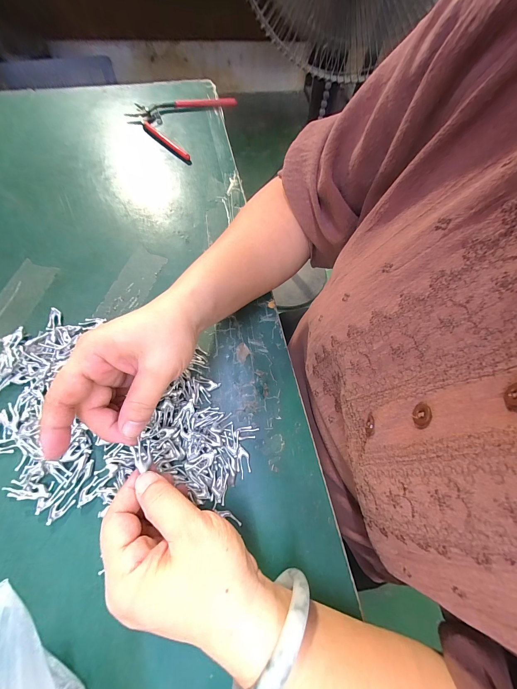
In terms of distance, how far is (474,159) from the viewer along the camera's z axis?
142 mm

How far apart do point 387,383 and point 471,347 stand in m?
0.050

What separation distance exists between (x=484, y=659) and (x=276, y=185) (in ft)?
1.304

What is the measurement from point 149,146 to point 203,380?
0.361 meters

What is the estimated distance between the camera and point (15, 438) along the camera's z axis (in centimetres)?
23.3

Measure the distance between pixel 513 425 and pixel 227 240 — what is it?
23.5cm

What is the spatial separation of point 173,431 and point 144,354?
0.303ft

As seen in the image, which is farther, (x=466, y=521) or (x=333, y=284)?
(x=333, y=284)

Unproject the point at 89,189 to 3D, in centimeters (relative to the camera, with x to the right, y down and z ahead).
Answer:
(-22.7, -20.8, 35.4)

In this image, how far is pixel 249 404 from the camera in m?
0.260

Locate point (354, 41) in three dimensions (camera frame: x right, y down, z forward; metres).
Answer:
(0.170, -0.539, 0.471)

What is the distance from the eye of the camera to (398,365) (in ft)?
0.551

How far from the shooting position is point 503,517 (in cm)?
11.6

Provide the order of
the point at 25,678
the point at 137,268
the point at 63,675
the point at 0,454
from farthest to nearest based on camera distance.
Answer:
the point at 137,268, the point at 0,454, the point at 63,675, the point at 25,678

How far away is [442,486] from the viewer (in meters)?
0.137

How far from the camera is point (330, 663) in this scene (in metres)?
0.143

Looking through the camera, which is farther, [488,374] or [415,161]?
[415,161]

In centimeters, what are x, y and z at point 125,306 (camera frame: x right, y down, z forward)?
(-14.7, -4.2, 29.3)

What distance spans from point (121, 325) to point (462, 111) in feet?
0.746

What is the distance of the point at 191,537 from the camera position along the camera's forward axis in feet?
0.487

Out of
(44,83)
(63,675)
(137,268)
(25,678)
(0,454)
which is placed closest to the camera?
(25,678)

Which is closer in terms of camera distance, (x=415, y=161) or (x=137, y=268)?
(x=415, y=161)

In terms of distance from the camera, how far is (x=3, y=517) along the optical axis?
8.57 inches
